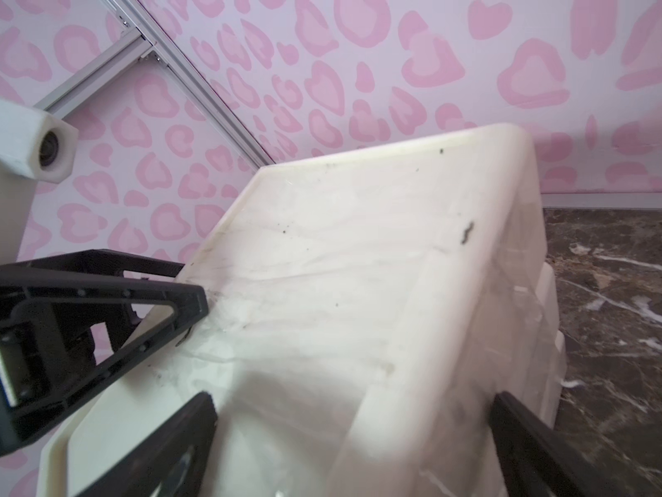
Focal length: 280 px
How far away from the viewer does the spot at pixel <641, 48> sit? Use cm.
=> Depth: 19.7 cm.
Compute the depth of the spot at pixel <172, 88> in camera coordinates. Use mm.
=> Approximately 566 mm.
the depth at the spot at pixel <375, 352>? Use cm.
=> I'd estimate 8.1 cm.
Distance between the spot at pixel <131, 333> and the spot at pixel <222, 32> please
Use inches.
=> The distance is about 17.5 in.
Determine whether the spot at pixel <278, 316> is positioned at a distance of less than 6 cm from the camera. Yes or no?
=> No.
